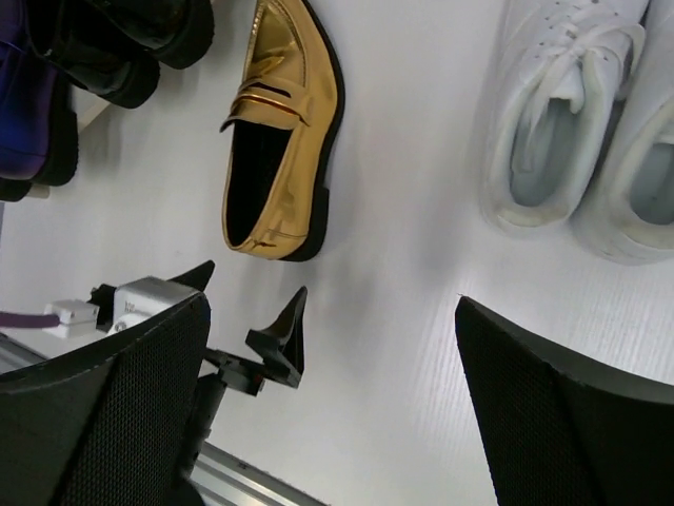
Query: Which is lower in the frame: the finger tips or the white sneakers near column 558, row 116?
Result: the finger tips
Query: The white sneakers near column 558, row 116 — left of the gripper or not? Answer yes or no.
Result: no
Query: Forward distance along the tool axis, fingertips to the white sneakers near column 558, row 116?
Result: ~203 mm
